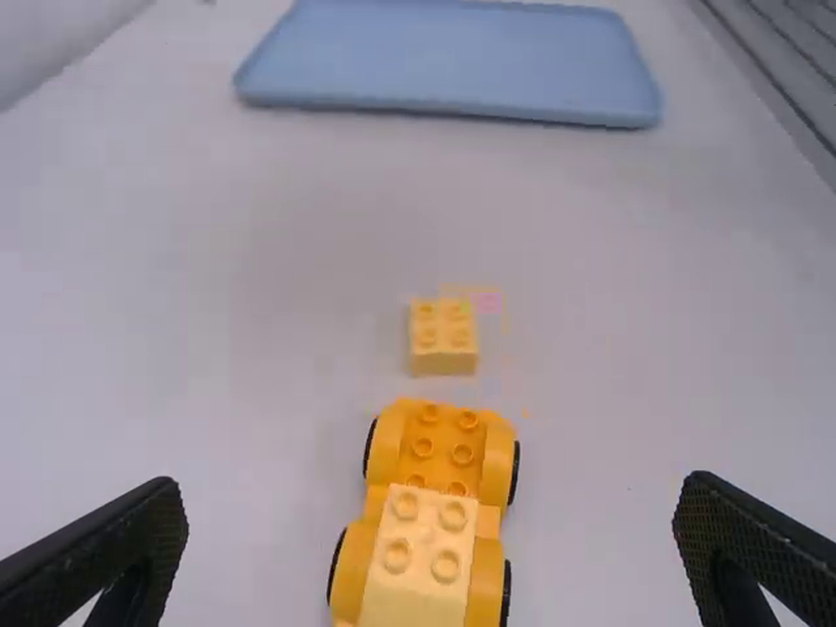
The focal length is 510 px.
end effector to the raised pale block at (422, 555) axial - 4.3 cm
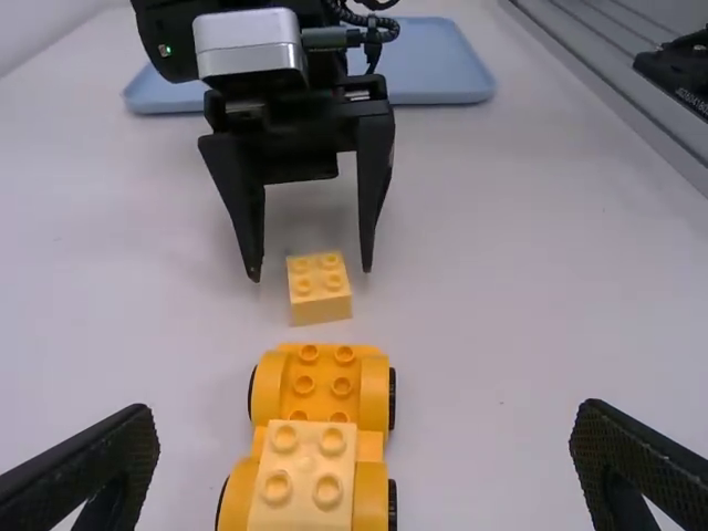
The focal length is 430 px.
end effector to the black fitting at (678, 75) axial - 31.8 cm
